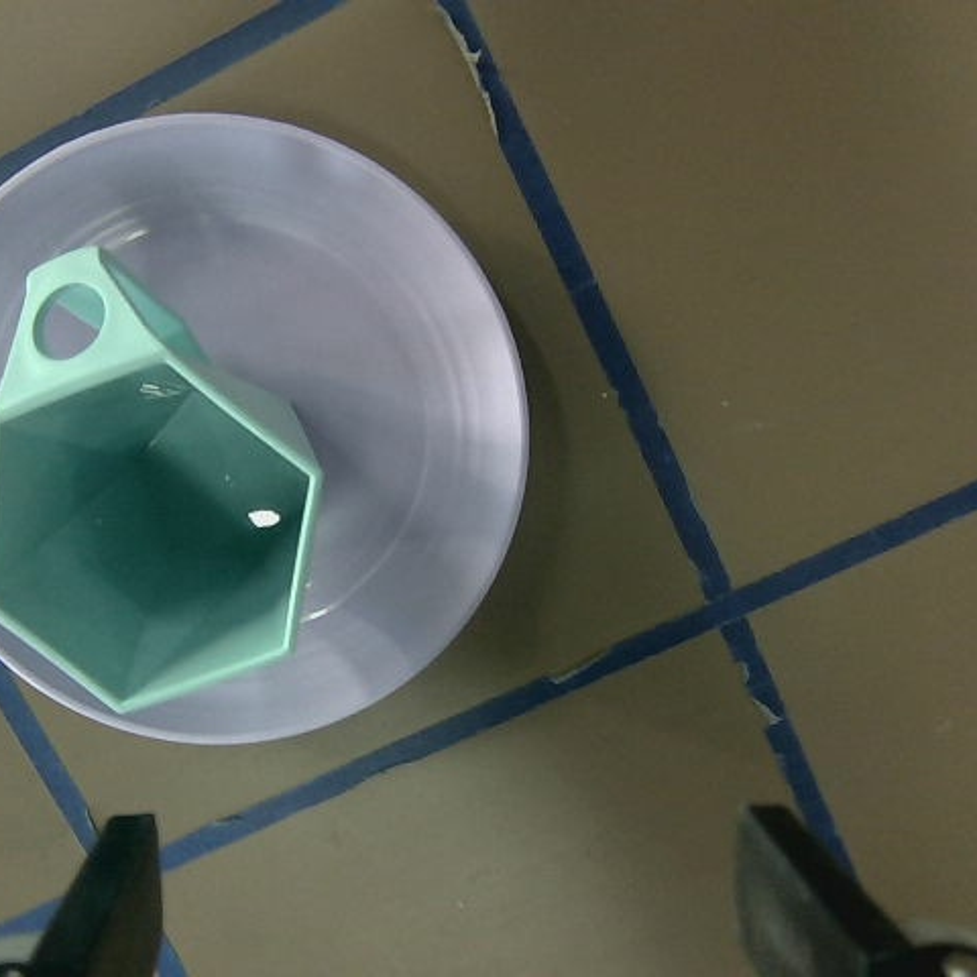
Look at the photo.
Laterally, the plate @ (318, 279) lies away from the gripper tips by 3.0 cm left.
In the wrist camera image, pointing straight at the plate requires the gripper to move up.
The gripper's remaining advance to be level with the plate is 16.0 cm.
